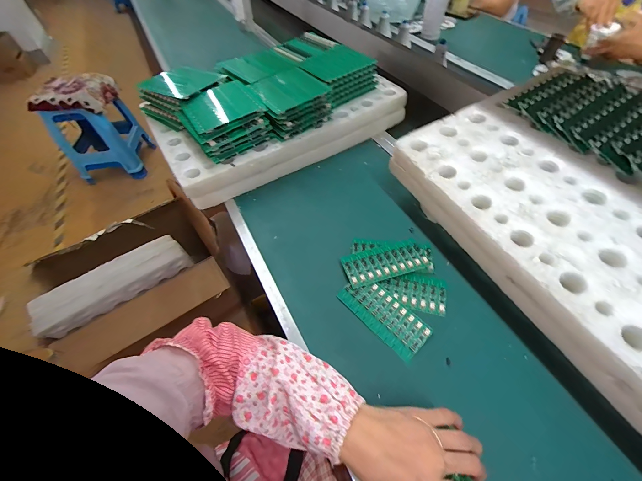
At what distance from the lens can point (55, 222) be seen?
1.77m

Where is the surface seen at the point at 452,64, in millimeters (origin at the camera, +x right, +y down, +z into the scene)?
(411, -549, 875)

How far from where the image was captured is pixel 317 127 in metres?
0.62

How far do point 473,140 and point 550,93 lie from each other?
151 mm

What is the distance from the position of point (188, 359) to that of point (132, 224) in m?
0.83

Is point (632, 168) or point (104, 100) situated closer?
point (632, 168)

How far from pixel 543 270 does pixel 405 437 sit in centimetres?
24.7

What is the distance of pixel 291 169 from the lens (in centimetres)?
63.1

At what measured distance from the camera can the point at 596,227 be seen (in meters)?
0.35

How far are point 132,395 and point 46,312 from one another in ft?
2.30

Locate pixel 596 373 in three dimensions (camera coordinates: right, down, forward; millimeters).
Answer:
(304, 147, 309)

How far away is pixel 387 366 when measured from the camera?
455 millimetres

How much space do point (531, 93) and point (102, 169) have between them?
7.296 ft

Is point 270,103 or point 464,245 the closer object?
point 464,245

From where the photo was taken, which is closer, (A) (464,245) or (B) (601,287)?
(B) (601,287)

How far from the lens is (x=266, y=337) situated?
0.37 m

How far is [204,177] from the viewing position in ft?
1.77

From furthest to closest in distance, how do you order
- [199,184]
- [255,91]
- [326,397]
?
1. [255,91]
2. [199,184]
3. [326,397]

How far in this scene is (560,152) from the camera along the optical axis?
16.40 inches

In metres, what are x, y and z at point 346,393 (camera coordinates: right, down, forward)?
(0.027, 0.161, 0.296)

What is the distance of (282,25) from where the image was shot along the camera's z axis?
126.1cm

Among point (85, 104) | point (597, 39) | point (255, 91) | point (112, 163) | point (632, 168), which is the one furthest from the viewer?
point (112, 163)

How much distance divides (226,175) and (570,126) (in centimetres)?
57.1
